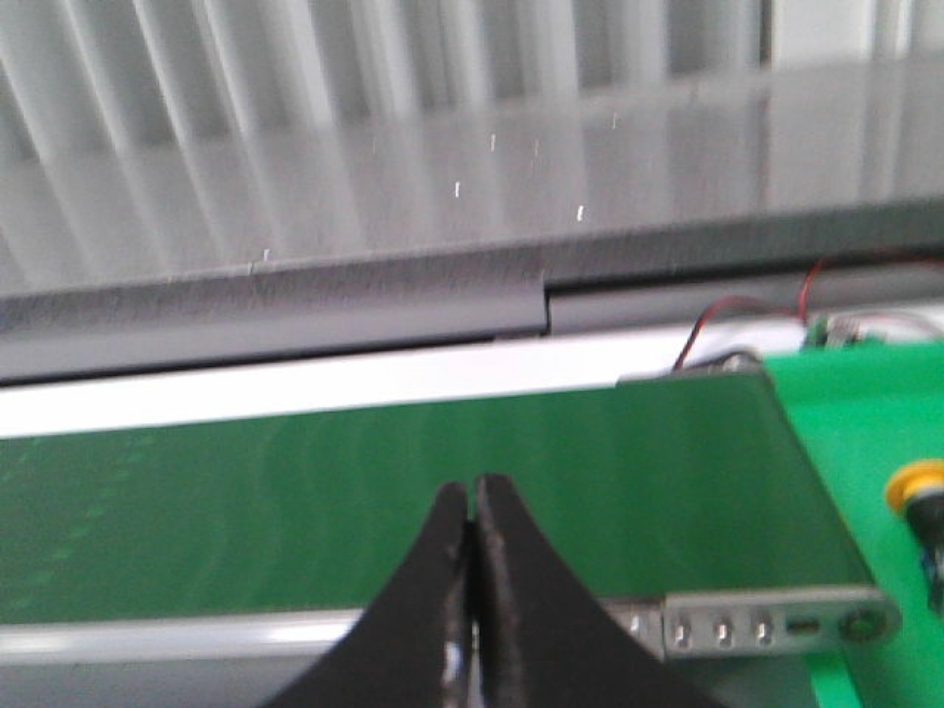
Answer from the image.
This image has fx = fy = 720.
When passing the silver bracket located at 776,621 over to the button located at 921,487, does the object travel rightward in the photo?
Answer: Yes.
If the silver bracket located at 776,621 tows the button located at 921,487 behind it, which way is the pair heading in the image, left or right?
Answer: Left.
